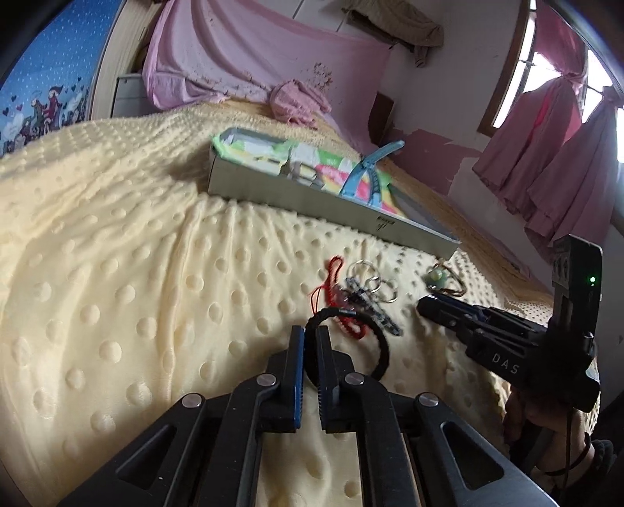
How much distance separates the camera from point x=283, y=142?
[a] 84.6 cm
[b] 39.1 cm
[b] 39.1 cm
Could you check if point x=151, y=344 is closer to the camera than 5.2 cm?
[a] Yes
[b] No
[b] No
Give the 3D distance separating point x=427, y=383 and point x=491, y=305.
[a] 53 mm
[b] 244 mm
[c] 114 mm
[b] 244 mm
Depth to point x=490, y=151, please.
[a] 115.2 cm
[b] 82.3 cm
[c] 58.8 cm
[b] 82.3 cm
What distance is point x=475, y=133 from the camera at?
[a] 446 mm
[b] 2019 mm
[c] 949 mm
[c] 949 mm
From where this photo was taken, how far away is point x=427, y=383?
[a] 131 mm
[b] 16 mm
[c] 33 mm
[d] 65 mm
[a] 131 mm
